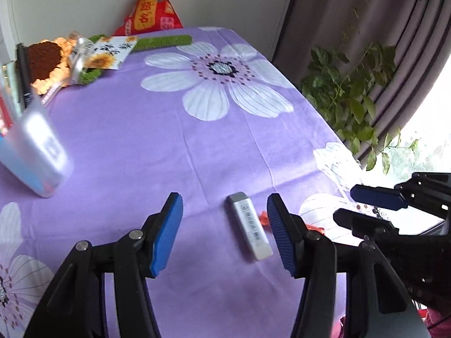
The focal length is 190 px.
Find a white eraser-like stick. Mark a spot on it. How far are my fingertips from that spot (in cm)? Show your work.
Where the fingertips would meet: pixel (227, 199), depth ≈ 13.1 cm
White eraser-like stick: pixel (249, 224), depth ≈ 15.3 cm
Ahead = object depth - fingertip depth = 15.3 - 13.1 = 2.2 cm
Right of the fingertips ≈ 1.9 cm
Down from the fingertips ≈ 2.8 cm
Total distance = √(ahead² + right² + down²) = √(2.2² + 1.9² + 2.8²) = 4.0 cm
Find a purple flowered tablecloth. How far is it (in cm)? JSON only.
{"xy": [194, 138], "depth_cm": 20.9}
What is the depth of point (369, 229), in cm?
10.3
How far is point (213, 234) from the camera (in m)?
0.151
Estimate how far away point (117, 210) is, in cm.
14.7
